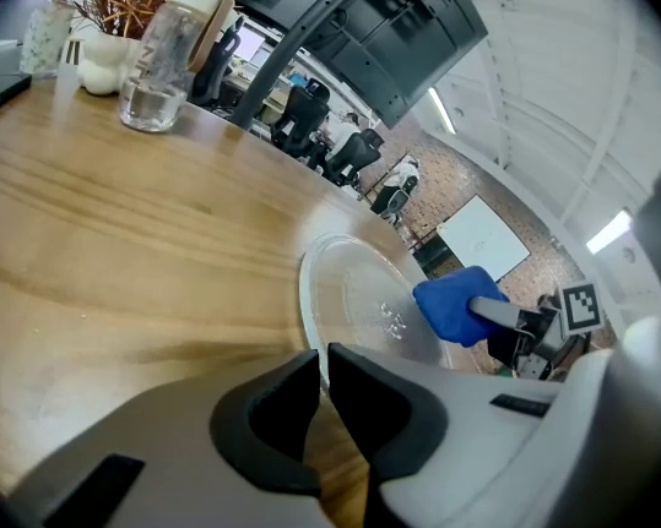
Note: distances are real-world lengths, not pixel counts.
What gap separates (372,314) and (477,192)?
412.9cm

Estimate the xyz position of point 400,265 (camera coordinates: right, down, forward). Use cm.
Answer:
(14.8, 0.3, 38.1)

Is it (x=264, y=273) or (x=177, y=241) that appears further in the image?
(x=264, y=273)

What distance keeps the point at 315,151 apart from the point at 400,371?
2790 mm

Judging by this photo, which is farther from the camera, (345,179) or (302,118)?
(345,179)

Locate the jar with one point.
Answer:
(158, 71)

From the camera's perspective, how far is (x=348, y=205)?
0.401 meters

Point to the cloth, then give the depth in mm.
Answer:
[458,304], 247 mm

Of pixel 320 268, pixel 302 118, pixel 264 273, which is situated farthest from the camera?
pixel 302 118

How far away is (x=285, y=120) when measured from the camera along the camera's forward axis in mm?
1634

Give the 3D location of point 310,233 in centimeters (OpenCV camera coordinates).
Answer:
(-2.3, -3.6, 21.2)

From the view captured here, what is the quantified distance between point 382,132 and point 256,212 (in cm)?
457.6

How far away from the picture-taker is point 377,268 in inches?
10.36

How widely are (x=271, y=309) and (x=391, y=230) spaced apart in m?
0.507

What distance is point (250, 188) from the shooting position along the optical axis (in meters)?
0.185

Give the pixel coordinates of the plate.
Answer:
(359, 301)

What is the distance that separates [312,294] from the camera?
5.55 inches

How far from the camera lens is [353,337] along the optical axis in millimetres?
146

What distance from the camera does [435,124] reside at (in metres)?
3.145

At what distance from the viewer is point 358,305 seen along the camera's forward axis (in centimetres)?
17.8
